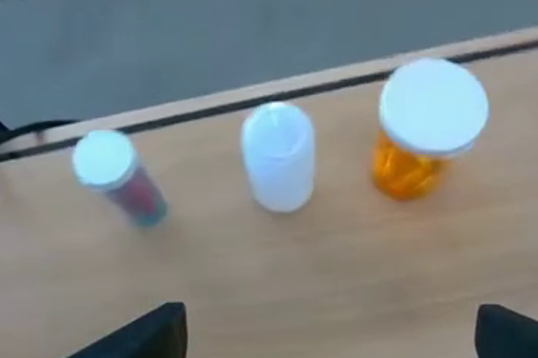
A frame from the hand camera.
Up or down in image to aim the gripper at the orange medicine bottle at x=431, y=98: Up.
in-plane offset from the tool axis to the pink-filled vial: Left by 3.4 in, up by 0.4 in.
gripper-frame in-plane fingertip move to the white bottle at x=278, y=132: Left by 0.6 in, up by 1.0 in.
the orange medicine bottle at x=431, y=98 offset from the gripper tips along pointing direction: 4.7 in.
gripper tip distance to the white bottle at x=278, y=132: 4.8 in.
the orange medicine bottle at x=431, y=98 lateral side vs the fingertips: Right.
